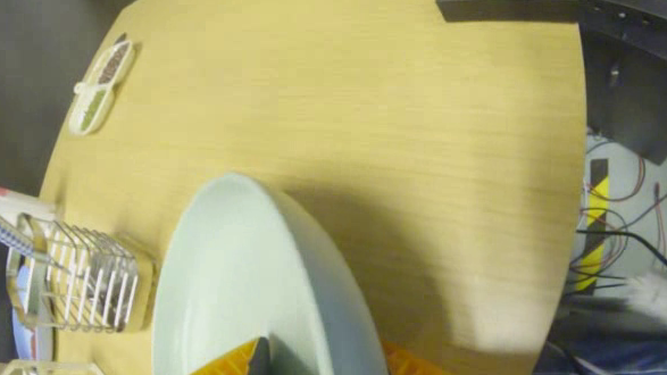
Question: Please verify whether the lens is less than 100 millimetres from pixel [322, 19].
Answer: no

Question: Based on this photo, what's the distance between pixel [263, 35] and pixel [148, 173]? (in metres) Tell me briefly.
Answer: The straight-line distance between pixel [263, 35] and pixel [148, 173] is 0.184 metres.

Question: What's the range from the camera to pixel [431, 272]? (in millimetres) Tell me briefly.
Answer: The z-distance from the camera to pixel [431, 272] is 163 millimetres.

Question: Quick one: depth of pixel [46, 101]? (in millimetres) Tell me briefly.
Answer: Looking through the camera, pixel [46, 101] is about 628 millimetres away.

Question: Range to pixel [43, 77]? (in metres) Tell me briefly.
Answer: Relative to the camera, pixel [43, 77] sits at a depth of 0.607 metres.

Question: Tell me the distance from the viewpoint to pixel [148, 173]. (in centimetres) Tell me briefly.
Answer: From the lens, pixel [148, 173] is about 33.2 centimetres away.

